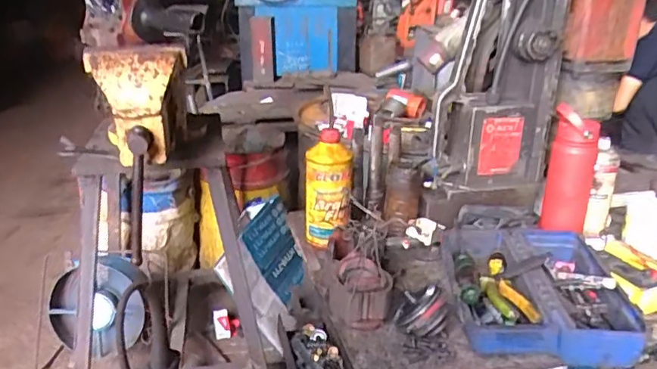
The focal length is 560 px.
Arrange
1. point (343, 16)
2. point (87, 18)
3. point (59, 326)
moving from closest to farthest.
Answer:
1. point (87, 18)
2. point (59, 326)
3. point (343, 16)

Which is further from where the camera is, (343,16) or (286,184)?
(343,16)

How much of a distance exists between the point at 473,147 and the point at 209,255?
77.2 cm

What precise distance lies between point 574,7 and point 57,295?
1178 mm

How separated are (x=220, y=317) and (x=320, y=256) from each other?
395mm

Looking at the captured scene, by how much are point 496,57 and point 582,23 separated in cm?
21.2

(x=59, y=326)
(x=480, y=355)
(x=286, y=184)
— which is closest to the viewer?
(x=480, y=355)

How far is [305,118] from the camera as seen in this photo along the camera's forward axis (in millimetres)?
1453

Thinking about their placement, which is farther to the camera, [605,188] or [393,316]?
[605,188]

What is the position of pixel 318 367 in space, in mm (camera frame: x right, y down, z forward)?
(-14, 255, 778)

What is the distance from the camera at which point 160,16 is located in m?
0.825

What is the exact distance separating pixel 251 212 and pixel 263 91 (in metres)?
0.836

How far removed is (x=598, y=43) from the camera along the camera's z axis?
110.2 centimetres

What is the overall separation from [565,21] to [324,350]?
2.475 ft

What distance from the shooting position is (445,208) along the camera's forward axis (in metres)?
1.070

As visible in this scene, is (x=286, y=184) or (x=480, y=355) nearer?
(x=480, y=355)

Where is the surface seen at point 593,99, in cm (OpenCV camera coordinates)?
(54.6, -17.6, 115.1)

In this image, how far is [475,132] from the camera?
1.068 m

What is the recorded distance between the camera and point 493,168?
1.102 m

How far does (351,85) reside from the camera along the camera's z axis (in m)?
2.056

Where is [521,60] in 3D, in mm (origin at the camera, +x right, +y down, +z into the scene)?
(364, -234, 1049)

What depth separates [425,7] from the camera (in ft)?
7.826

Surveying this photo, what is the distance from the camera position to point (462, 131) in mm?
1093
